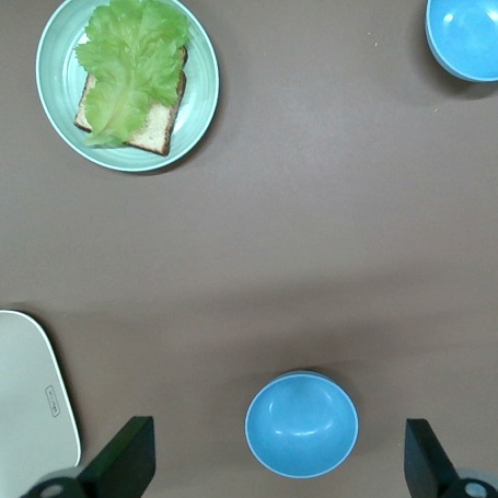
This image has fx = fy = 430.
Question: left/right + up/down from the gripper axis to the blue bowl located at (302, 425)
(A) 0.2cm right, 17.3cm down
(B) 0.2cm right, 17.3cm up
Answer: (A)

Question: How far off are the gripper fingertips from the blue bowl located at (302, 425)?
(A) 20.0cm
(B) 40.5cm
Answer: (B)

